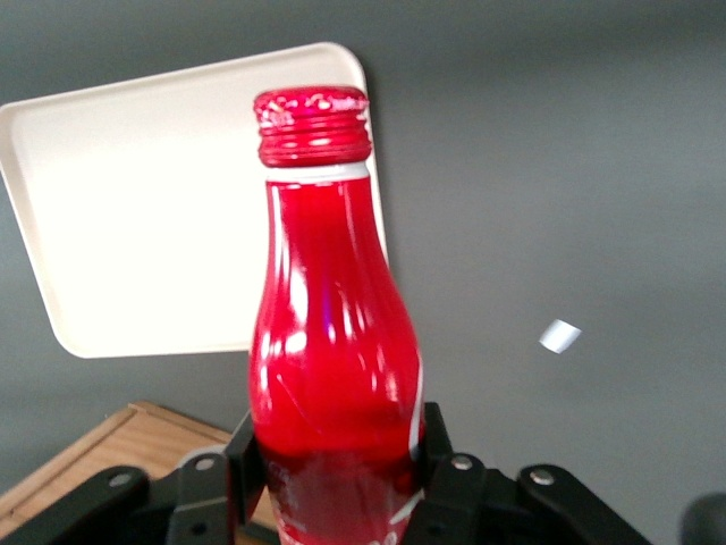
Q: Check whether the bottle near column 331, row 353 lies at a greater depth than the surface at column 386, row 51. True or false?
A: False
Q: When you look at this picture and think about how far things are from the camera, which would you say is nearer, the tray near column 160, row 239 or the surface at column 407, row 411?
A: The surface at column 407, row 411 is closer to the camera.
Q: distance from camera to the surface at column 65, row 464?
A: Roughly 15.3 in.
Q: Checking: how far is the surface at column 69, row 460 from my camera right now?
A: Maybe 15.5 in.
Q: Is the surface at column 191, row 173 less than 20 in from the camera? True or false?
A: True
